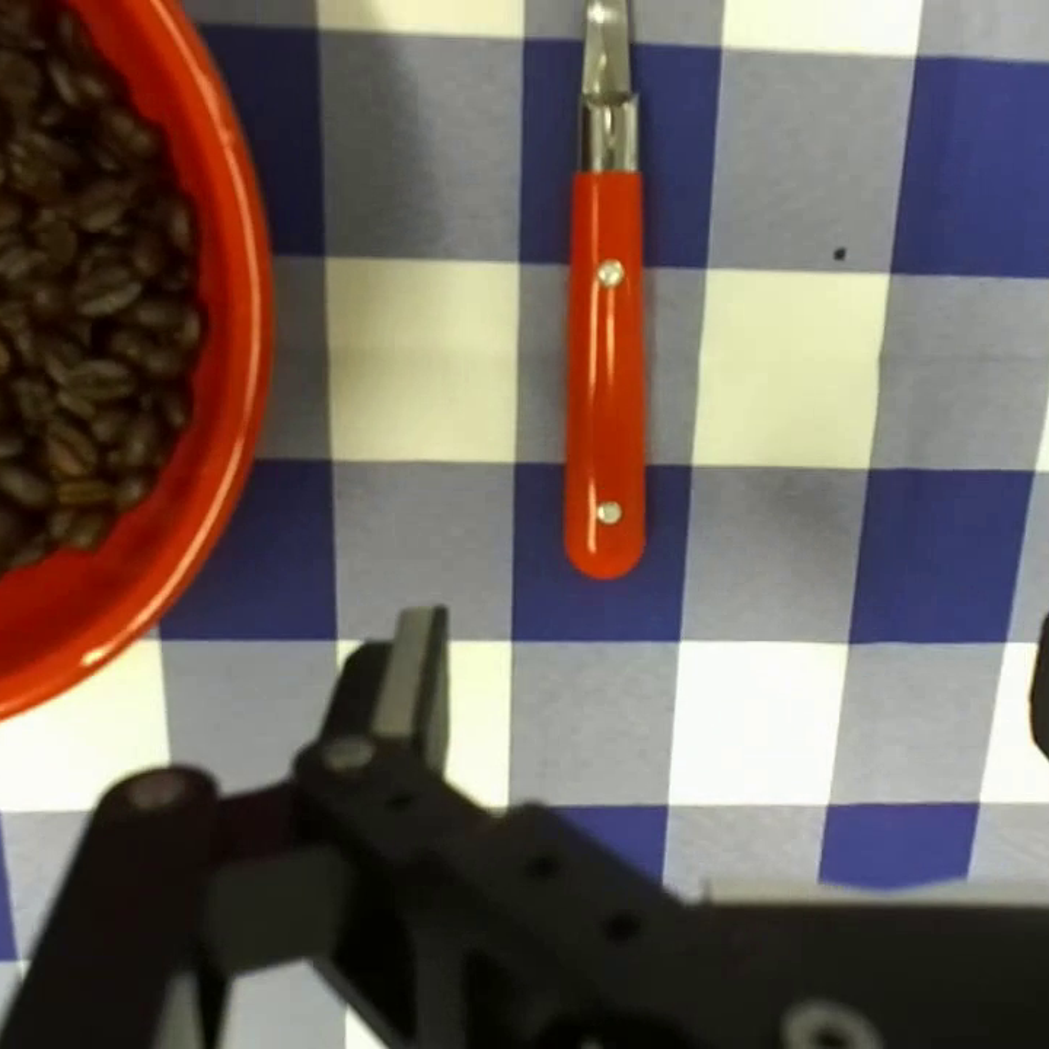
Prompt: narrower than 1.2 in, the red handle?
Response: Yes.

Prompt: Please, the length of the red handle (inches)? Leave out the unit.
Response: 3

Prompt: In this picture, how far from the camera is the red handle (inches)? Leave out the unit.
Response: 9

